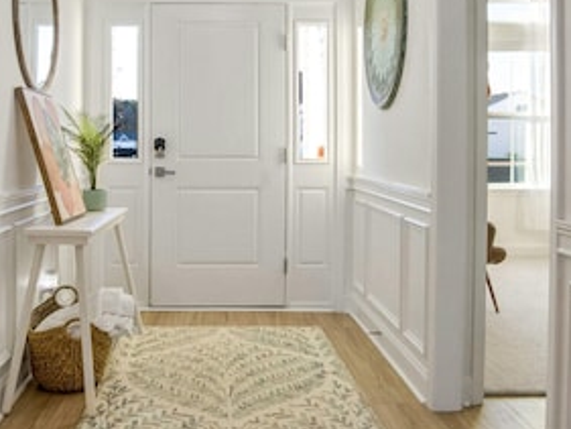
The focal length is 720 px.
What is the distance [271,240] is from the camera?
485 cm

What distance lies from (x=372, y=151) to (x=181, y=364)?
162 cm

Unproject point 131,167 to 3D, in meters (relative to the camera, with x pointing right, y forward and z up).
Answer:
(-1.03, 4.70, 0.31)

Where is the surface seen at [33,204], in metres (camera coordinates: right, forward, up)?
(-1.18, 3.30, 0.05)

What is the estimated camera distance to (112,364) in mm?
3566

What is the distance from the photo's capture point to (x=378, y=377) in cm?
356

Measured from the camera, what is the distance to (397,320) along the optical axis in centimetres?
375

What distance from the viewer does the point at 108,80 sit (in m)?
4.63

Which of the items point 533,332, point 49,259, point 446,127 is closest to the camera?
point 446,127

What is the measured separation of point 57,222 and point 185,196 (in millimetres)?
1687

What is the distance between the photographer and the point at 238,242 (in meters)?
4.83

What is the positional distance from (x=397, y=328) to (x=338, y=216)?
4.13ft

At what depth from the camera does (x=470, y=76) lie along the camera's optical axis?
3.11 metres

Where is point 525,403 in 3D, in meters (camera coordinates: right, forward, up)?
(1.01, 3.29, -0.79)

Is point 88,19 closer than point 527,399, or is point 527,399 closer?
point 527,399

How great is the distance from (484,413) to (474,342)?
11.3 inches

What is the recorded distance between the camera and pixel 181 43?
4.63m

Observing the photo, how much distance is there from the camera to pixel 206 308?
4.84 m

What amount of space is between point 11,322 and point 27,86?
1.06 m

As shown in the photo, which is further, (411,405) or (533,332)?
(533,332)

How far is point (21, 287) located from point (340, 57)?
2571 mm

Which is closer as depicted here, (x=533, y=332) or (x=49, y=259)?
(x=49, y=259)

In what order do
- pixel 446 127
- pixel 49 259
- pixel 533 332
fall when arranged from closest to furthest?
pixel 446 127 → pixel 49 259 → pixel 533 332
